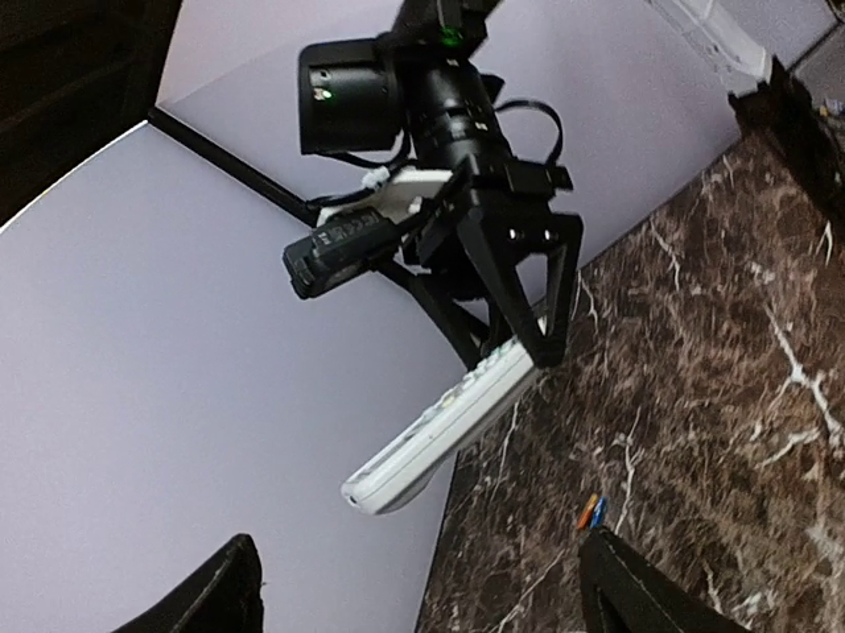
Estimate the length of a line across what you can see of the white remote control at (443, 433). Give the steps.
True size ≈ 2.2 cm
Edge pixels: (424, 411), (457, 449)
Size in the image = √((457 - 424)² + (449 - 411)²) = 50 px
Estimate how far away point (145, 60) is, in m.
2.450
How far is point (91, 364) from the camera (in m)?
0.576
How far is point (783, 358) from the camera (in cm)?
34.6
